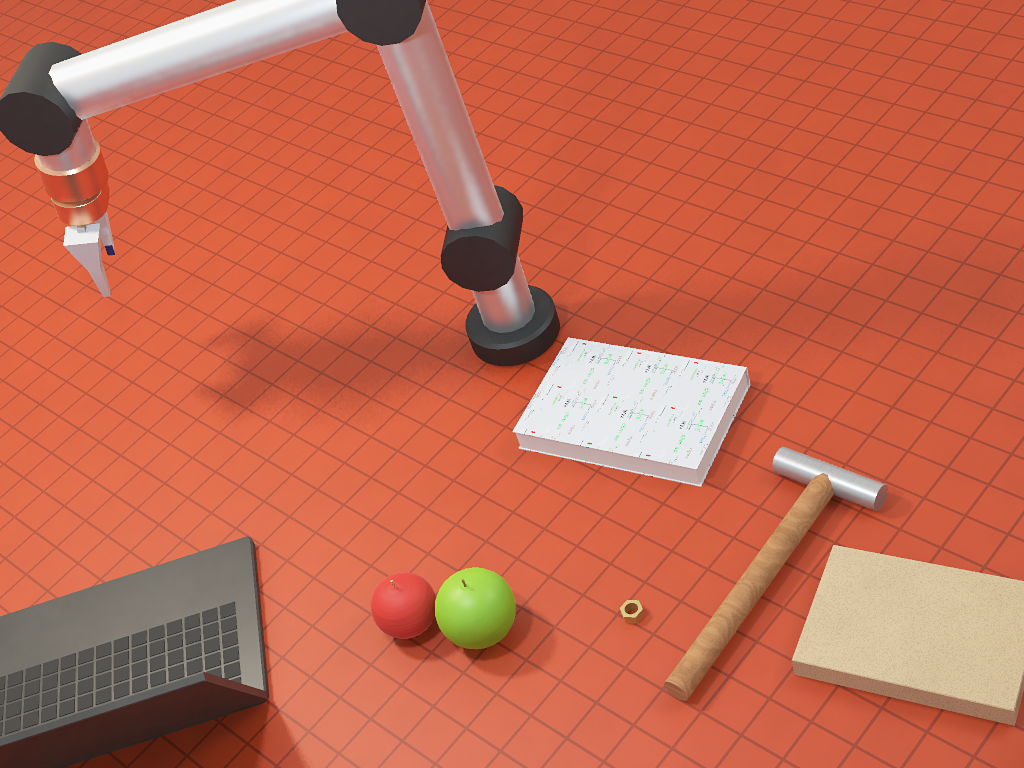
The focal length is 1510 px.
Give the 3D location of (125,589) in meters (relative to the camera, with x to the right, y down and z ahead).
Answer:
(-0.404, 0.215, 1.579)

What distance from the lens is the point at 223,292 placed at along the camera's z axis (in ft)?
6.27

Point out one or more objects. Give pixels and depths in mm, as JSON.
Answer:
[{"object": "laptop", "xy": [131, 657], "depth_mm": 1512}, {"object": "hammer", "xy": [772, 557], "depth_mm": 1389}]

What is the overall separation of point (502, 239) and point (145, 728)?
23.58 inches

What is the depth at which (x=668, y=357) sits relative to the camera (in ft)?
5.24

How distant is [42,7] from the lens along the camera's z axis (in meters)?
2.59

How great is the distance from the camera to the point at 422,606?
142.5 centimetres

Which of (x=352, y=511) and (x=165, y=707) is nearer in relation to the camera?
(x=165, y=707)

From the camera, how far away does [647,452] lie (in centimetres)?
151.1

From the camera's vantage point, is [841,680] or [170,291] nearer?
[841,680]

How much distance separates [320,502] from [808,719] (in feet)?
1.91

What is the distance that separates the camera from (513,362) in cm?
167.7

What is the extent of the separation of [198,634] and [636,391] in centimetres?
51.0

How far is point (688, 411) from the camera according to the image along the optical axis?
1536 mm

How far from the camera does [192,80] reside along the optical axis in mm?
1472

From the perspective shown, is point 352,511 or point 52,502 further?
point 52,502

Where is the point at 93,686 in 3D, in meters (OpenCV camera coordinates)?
(-0.416, 0.300, 1.498)

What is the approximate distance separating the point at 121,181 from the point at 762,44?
0.92 m
